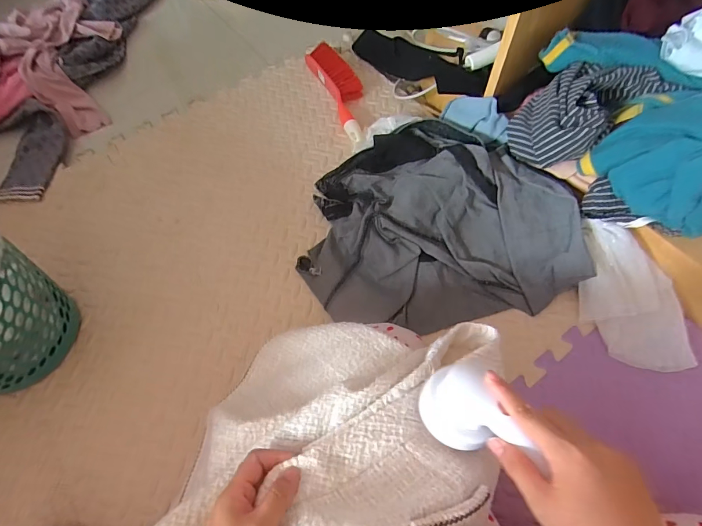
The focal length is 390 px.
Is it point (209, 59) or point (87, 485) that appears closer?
point (87, 485)

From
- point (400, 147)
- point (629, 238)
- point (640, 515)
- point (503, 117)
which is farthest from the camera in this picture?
point (400, 147)

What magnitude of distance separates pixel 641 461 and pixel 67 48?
145.4 cm

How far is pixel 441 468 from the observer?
1.179 feet

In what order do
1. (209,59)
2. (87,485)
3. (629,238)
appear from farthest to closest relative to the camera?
(209,59), (629,238), (87,485)

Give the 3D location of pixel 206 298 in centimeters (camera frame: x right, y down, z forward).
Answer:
(-24.6, 6.1, 67.0)

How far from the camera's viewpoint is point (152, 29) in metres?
1.13

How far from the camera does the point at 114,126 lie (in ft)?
2.97

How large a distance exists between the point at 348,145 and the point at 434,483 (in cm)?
67.1

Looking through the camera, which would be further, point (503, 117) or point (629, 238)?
point (503, 117)

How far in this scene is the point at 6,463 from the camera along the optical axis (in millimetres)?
566

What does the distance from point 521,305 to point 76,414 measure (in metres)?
0.71

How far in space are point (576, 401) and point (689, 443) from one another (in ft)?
0.50

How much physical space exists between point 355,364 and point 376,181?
40.7cm

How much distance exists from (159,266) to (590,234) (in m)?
0.73

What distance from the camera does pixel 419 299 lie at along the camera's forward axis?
0.65 meters

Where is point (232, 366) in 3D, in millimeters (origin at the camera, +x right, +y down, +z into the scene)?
(-186, 164, 620)

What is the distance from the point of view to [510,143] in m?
0.69

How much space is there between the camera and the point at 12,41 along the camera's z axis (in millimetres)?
969

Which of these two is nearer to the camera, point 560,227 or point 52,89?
point 560,227

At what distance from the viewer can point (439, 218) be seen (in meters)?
0.68

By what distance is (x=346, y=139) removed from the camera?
847mm

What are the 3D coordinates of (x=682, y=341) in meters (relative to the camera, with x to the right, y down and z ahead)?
(0.514, 0.122, 0.610)
